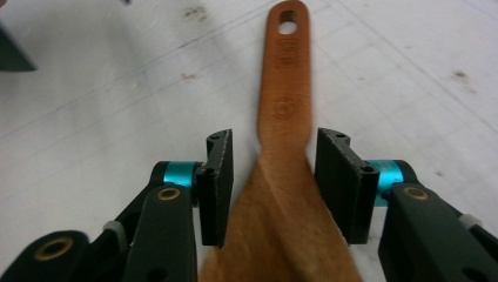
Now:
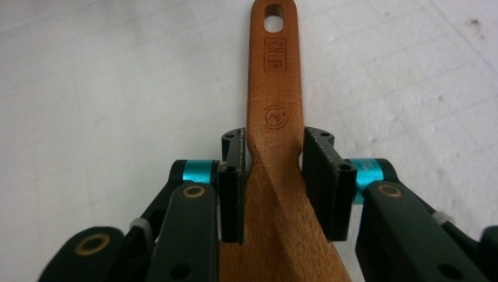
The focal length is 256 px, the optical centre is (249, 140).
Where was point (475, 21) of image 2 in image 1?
[460, 74]
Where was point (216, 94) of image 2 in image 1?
hidden
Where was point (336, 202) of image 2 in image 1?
on the gripper
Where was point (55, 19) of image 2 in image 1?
[25, 130]
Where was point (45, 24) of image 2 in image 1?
[15, 136]
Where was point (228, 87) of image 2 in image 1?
hidden
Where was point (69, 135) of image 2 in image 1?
hidden
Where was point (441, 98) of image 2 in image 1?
[439, 173]
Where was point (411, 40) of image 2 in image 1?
[393, 105]
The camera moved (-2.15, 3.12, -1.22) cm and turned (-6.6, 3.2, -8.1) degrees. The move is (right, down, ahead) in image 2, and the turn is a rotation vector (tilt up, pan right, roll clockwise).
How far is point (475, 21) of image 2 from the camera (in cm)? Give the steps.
Same point in image 1: (460, 74)
Lens distortion: small
Corrected for the turn = (460, 74) rotated by (6.6, -3.2, 8.1) degrees = (452, 75)
Parallax in y = 75 - 21 = 54 px
Pixels from centre = 75 - 140 = -65 px
Depth = (focal length · move down - pixels from centre · move ahead) / parallax = (256 · 3.12 - (-65) · (-1.22)) / 54 = (798.72 - 79.3) / 54 = 719.42 / 54 = 13.3 cm
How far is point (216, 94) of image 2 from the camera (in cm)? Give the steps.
Same point in image 1: hidden, so can't triangulate
Depth ≈ 12.8 cm
